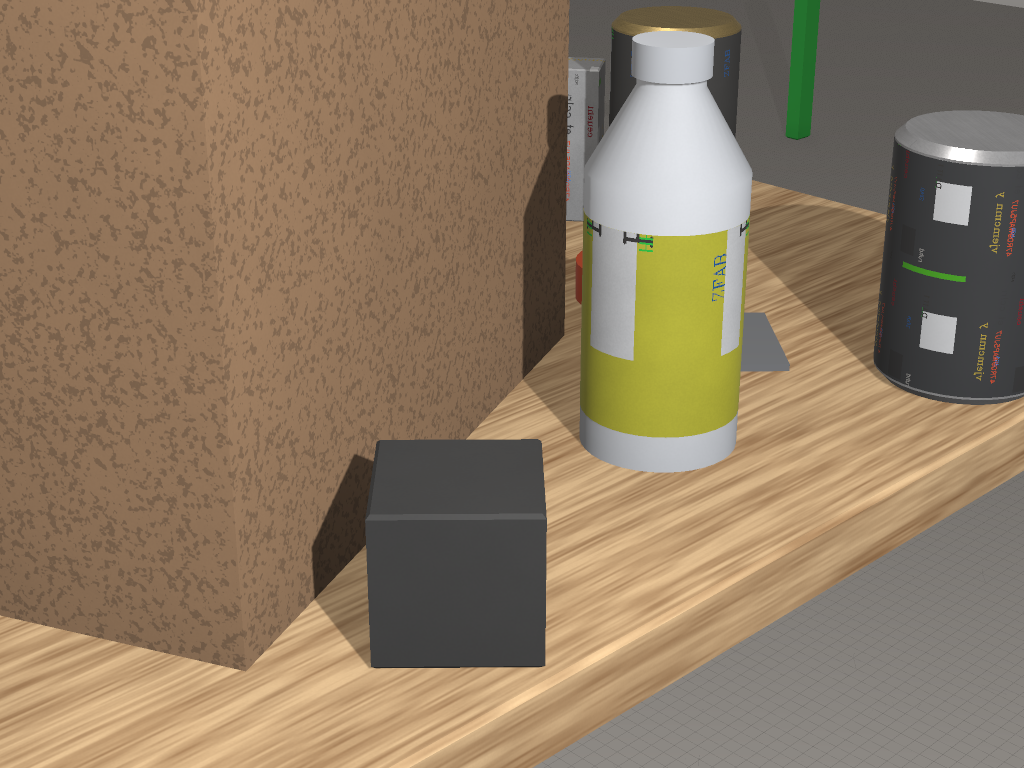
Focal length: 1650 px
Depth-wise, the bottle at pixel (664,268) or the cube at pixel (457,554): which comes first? The cube
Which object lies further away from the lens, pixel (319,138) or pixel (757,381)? Pixel (757,381)
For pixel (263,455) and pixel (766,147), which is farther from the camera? Pixel (766,147)
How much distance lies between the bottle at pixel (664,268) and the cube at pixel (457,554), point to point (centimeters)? Approx. 16 centimetres
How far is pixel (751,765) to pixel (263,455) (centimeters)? Approx. 120 centimetres
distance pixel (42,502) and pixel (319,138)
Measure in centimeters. Approx. 14 centimetres
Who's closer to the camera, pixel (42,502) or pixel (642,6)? Pixel (42,502)
